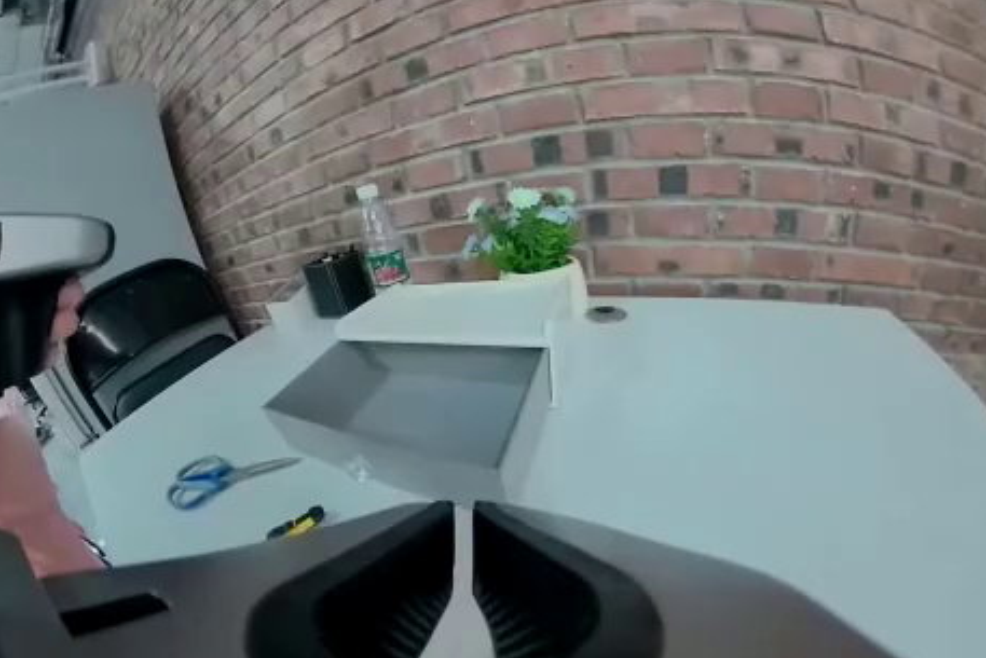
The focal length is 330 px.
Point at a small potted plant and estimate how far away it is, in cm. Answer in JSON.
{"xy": [527, 236], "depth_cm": 39.0}
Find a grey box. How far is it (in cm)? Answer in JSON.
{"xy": [434, 421], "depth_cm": 29.3}
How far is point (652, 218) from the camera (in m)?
0.42
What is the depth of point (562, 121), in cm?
40.2
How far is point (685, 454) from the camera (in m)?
0.21
